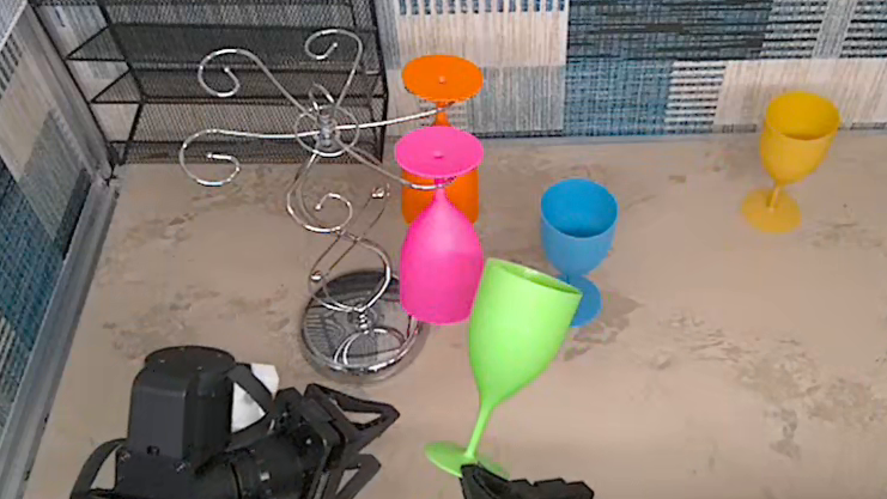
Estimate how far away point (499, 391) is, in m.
0.739
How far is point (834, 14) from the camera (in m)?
1.151
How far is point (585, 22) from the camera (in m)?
1.147
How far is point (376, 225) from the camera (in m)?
0.903
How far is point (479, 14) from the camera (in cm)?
113.2
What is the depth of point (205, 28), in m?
1.127
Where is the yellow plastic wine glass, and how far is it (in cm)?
(796, 137), 102.4 cm
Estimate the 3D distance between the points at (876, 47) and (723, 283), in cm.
39.2
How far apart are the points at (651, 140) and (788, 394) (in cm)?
43.0
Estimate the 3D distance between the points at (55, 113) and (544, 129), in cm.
64.2
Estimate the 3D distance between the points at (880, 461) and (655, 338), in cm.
26.7
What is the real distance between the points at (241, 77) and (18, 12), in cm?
26.9
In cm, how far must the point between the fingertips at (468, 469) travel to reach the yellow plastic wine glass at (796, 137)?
55.2
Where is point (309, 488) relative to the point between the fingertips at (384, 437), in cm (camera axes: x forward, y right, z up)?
-9.4, -4.2, -1.6
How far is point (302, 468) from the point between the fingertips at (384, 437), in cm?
10.6
